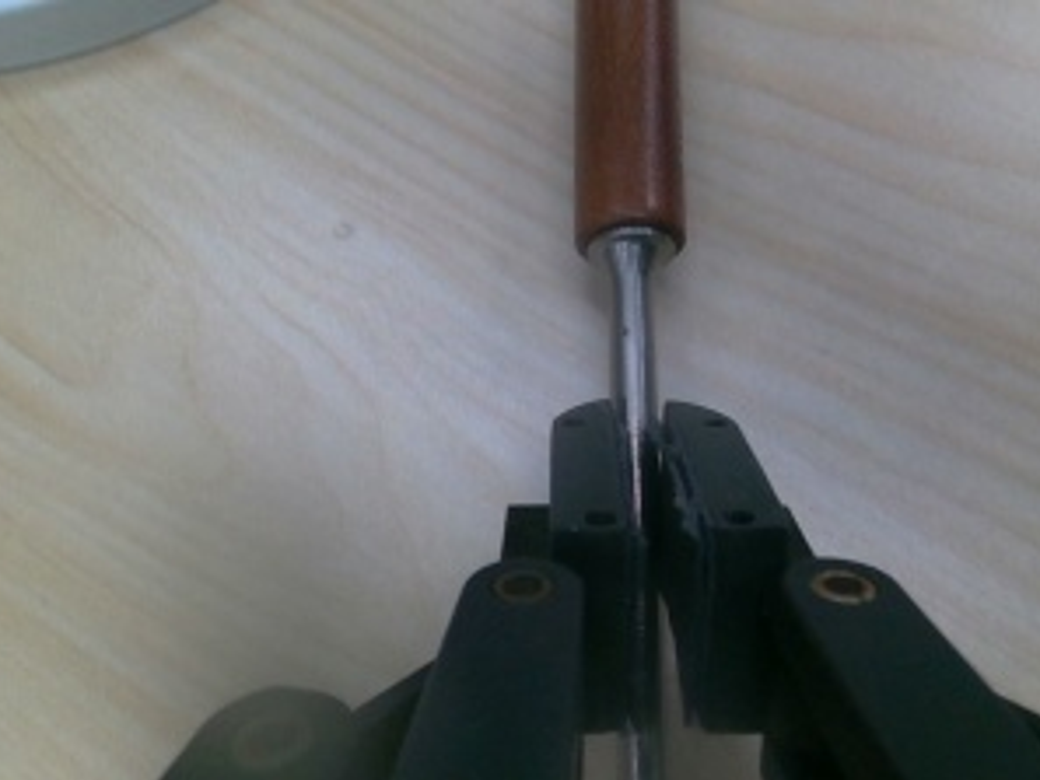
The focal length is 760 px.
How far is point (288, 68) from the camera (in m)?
0.14
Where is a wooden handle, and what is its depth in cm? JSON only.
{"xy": [628, 124], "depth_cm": 9.8}
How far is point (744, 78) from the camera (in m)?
0.14
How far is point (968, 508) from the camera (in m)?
0.12
